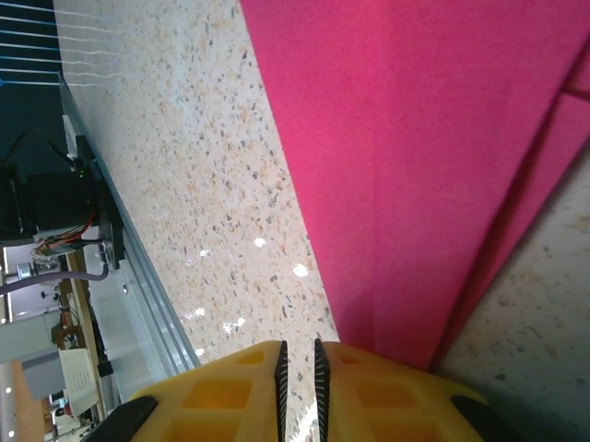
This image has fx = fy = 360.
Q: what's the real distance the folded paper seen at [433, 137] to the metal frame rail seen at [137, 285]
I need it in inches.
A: Roughly 13.0 inches
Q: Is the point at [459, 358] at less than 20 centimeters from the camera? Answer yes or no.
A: Yes
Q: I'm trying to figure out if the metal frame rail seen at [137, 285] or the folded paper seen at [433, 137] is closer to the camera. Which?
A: The folded paper
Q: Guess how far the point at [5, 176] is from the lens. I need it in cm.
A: Roughly 34.4 centimeters
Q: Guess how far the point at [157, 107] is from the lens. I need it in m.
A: Roughly 0.196 meters
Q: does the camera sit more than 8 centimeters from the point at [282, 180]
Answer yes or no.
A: Yes
